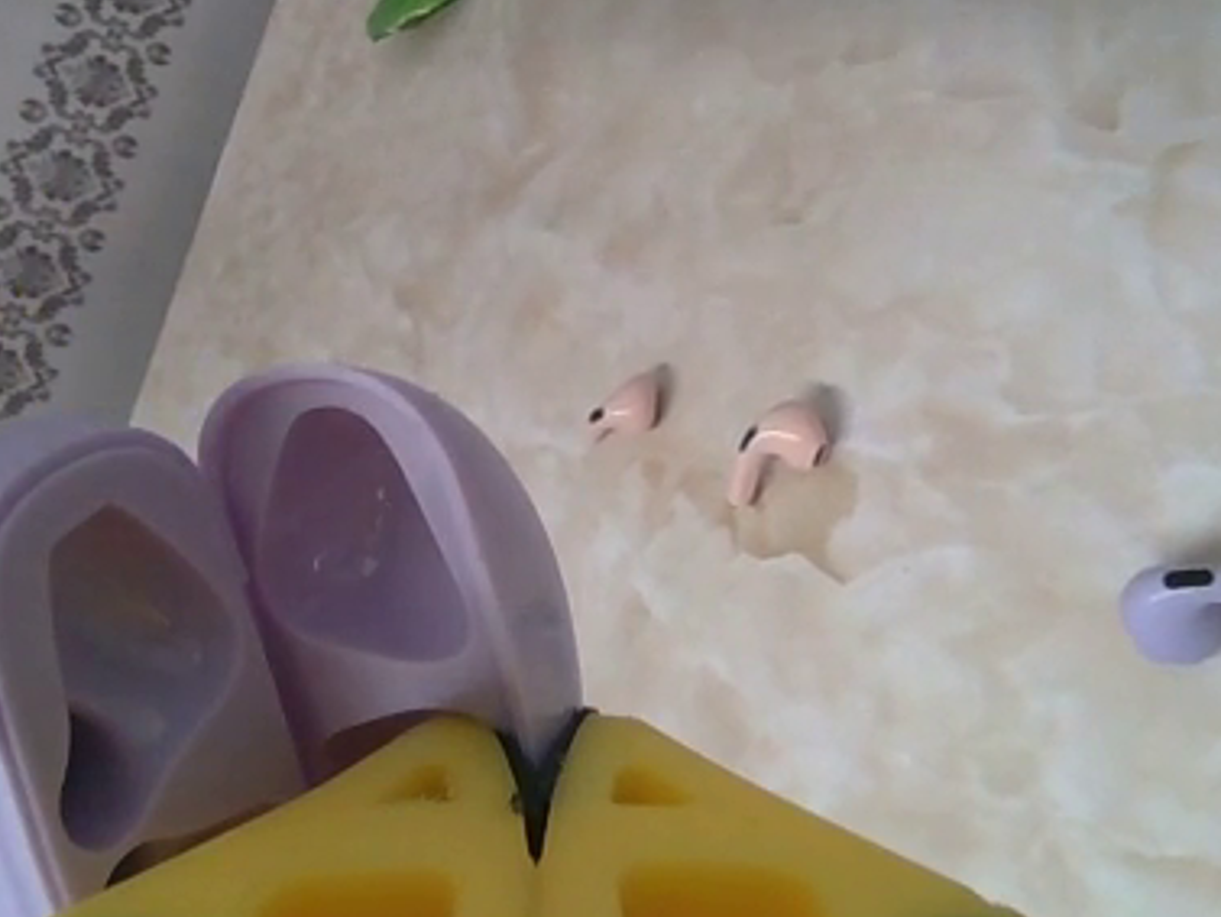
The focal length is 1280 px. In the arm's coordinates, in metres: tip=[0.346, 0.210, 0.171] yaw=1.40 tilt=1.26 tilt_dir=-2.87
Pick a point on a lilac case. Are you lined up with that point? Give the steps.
Lilac case: at (150, 656)
Spot straight below the gripper: (543, 793)
Offset right in the picture ≈ -0.009 m
Offset up in the picture ≈ 0.008 m
Picture right, in the arm's axes = (cos(yaw), sin(yaw)) = (cos(1.40), sin(1.40)) = (0.170, 0.985)
Picture up, in the arm's axes = (-sin(yaw), cos(yaw)) = (-0.985, 0.170)
Move = offset right × picture right + offset up × picture up = -0.009 × (0.170, 0.985) + 0.008 × (-0.985, 0.170) = (-0.009, -0.008) m
Goal = tip + move = (0.346, 0.210) + (-0.009, -0.008) = (0.337, 0.202) m
Distance to move = √((-0.009)² + (-0.008)²) = 0.012 m
Lined up (within 0.02 m)? 0.012 < 0.02, so yes
